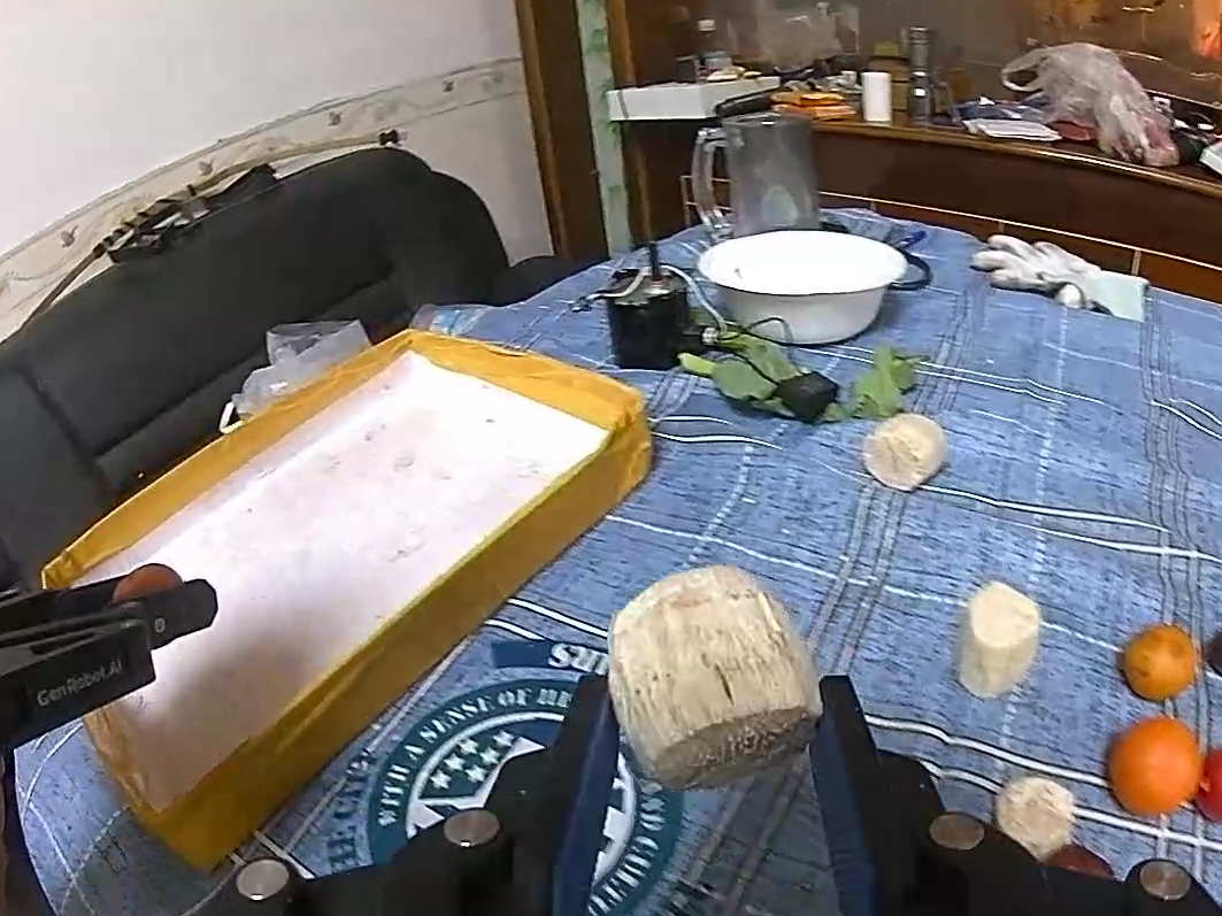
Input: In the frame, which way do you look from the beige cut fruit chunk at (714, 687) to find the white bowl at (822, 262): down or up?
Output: Up
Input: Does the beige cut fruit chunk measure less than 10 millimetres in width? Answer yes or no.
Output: No
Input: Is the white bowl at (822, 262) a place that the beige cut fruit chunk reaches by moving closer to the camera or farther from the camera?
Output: Farther
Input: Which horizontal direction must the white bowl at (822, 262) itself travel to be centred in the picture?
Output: Left
